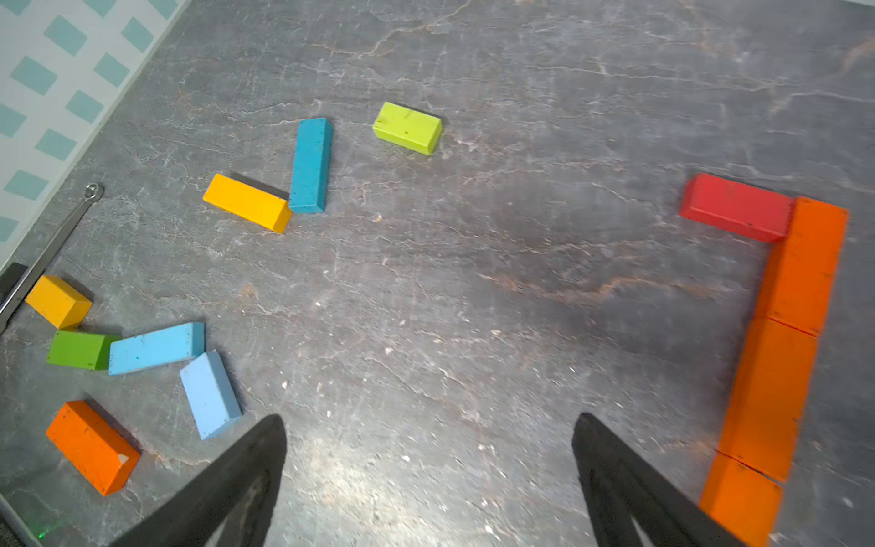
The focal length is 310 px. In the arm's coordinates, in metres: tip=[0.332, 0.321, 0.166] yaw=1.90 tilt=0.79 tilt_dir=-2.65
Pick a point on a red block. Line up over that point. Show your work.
Red block: at (735, 208)
Spot straight below the gripper: (463, 399)
Error right in the image: about 0.204 m
Error up in the image: about 0.126 m
Image right, in the arm's axes = (cos(yaw), sin(yaw)) = (cos(1.90), sin(1.90)) = (-0.323, 0.946)
Image up, in the arm's axes = (-sin(yaw), cos(yaw)) = (-0.946, -0.323)
Move = error right * image right + error up * image up = 0.204 * (-0.323, 0.946) + 0.126 * (-0.946, -0.323) = (-0.185, 0.152) m
Goal = tip + move = (0.332, 0.321) + (-0.185, 0.152) = (0.147, 0.473) m
Length of the move = sqrt((-0.185)^2 + 0.152^2) = 0.239 m
Lined up already (within 0.02 m)? 0.239 >= 0.02, so no
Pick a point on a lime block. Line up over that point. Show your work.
Lime block: at (408, 128)
Spot straight below the gripper: (463, 399)
Error right in the image: about -0.043 m
Error up in the image: about 0.220 m
Image right, in the arm's axes = (cos(yaw), sin(yaw)) = (cos(1.90), sin(1.90)) = (-0.323, 0.946)
Image up, in the arm's axes = (-sin(yaw), cos(yaw)) = (-0.946, -0.323)
Move = error right * image right + error up * image up = -0.043 * (-0.323, 0.946) + 0.220 * (-0.946, -0.323) = (-0.194, -0.112) m
Goal = tip + move = (0.332, 0.321) + (-0.194, -0.112) = (0.138, 0.209) m
Length of the move = sqrt((-0.194)^2 + (-0.112)^2) = 0.224 m
Lined up already (within 0.02 m)? 0.224 >= 0.02, so no
